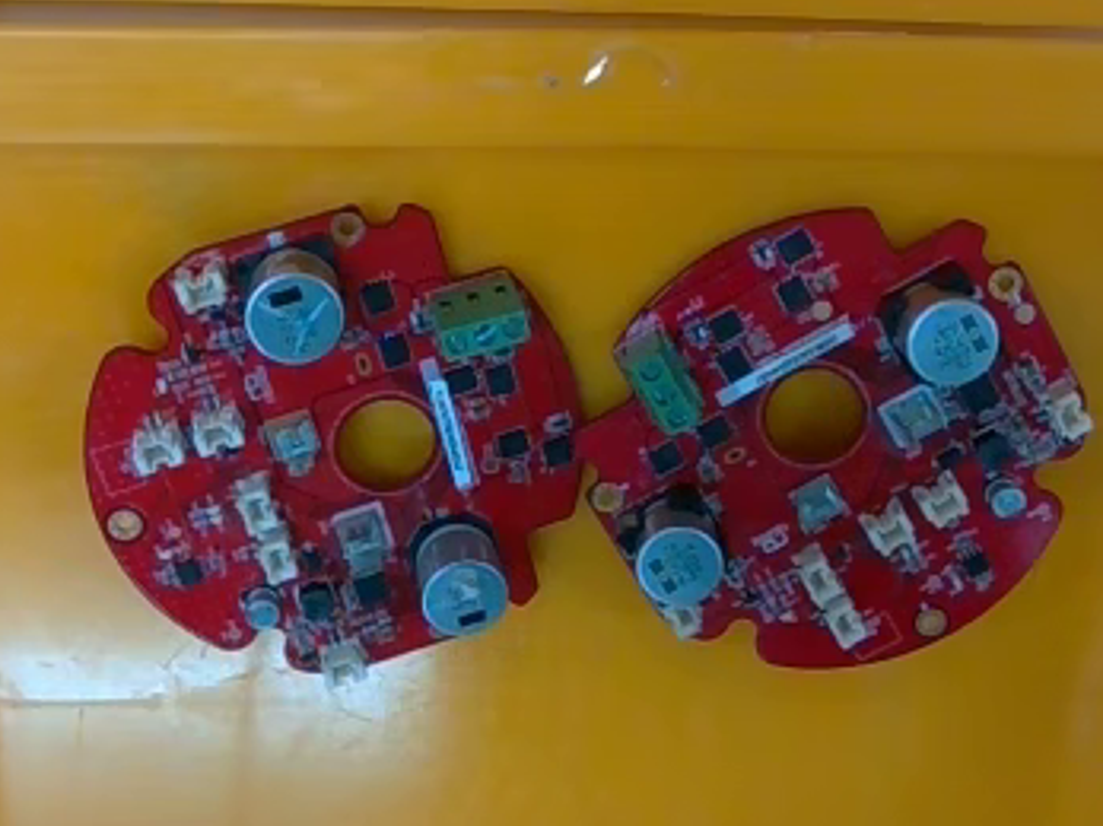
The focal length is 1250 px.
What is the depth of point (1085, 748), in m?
0.285
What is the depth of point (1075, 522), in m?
0.260
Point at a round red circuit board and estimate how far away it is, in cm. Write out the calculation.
Location: (958, 379)
Edges: (623, 551), (1047, 327)
Apparent size = √((1047 − 623)² + (551 − 327)²) = 480 px
Actual size ≈ 9.0 cm
Distance from the camera = focal length × actual size / apparent size = 1250 × 9.0 / 480 = 23.4 cm
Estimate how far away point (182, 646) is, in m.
0.260
